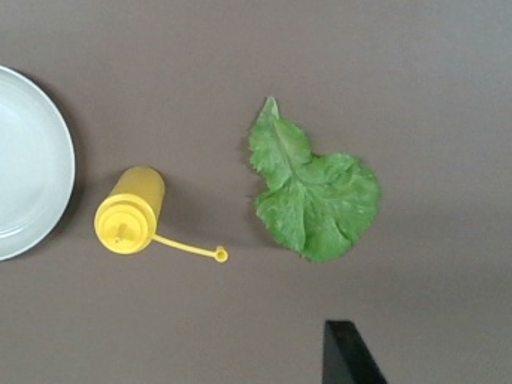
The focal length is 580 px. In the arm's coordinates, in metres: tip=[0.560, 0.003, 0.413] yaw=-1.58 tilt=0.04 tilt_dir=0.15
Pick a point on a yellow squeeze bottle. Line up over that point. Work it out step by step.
Yellow squeeze bottle: at (126, 218)
Where the gripper would land: (185, 150)
Gap right in the picture ~ -0.042 m
Gap up in the picture ~ -0.031 m
Picture right, in the arm's axes = (cos(yaw), sin(yaw)) = (cos(-1.58), sin(-1.58)) = (-0.009, -1.000)
Picture up, in the arm's axes = (-sin(yaw), cos(yaw)) = (1.000, -0.009)
Move = gap right * picture right + gap up * picture up = -0.042 * (-0.009, -1.000) + (-0.031) * (1.000, -0.009) = (-0.031, 0.042) m
Goal = tip + move = (0.560, 0.003) + (-0.031, 0.042) = (0.529, 0.045) m
Length of the move = sqrt((-0.031)**2 + 0.042**2) = 0.052 m
Lined up before the move (within 0.02 m)? 0.052 >= 0.02, so no
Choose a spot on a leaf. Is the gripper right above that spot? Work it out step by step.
Leaf: at (318, 203)
Where the gripper would land: (185, 150)
Gap right in the picture ~ 0.130 m
Gap up in the picture ~ -0.053 m
Picture right, in the arm's axes = (cos(yaw), sin(yaw)) = (cos(-1.58), sin(-1.58)) = (-0.009, -1.000)
Picture up, in the arm's axes = (-sin(yaw), cos(yaw)) = (1.000, -0.009)
Move = gap right * picture right + gap up * picture up = 0.130 * (-0.009, -1.000) + (-0.053) * (1.000, -0.009) = (-0.054, -0.130) m
Goal = tip + move = (0.560, 0.003) + (-0.054, -0.130) = (0.506, -0.127) m
Length of the move = sqrt((-0.054)**2 + (-0.130)**2) = 0.141 m
Lined up (within 0.02 m)? 0.141 >= 0.02, so no
